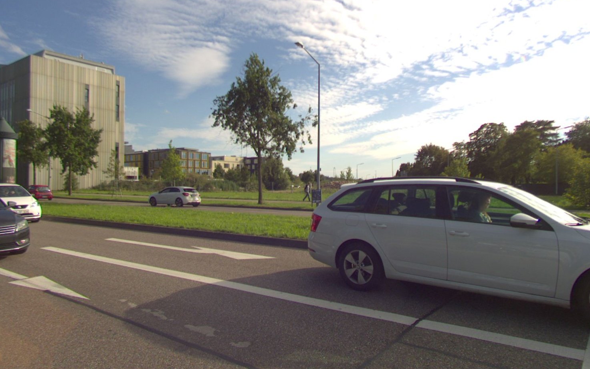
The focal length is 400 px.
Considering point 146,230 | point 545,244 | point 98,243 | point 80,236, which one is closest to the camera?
point 545,244

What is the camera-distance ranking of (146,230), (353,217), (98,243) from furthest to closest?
(146,230) → (98,243) → (353,217)

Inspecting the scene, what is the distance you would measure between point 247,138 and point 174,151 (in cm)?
856

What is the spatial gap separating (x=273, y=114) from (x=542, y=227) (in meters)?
24.4

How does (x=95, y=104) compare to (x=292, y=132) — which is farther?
(x=95, y=104)

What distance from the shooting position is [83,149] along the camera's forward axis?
46.3m

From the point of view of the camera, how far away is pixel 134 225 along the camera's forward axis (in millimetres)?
12554

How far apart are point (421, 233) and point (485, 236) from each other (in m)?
0.69

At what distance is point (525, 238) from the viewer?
417 centimetres

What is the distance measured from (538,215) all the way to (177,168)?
33.3 m

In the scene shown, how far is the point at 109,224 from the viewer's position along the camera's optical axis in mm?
13140

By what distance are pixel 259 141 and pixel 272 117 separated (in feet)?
8.66

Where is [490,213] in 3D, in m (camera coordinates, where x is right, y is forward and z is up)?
(2.14, 4.42, -0.30)

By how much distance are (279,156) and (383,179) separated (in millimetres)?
26357

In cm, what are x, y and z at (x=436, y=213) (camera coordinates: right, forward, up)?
(162, 462, -33)

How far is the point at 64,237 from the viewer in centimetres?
1121

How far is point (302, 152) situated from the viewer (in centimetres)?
2928

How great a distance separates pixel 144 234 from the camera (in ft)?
37.6

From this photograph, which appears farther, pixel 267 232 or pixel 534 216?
pixel 267 232

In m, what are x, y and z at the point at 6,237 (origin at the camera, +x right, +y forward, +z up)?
(-6.46, 8.88, -1.16)

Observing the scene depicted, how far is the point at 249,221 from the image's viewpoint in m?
13.1

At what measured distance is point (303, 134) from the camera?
97.7 ft

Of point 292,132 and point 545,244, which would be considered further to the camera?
point 292,132
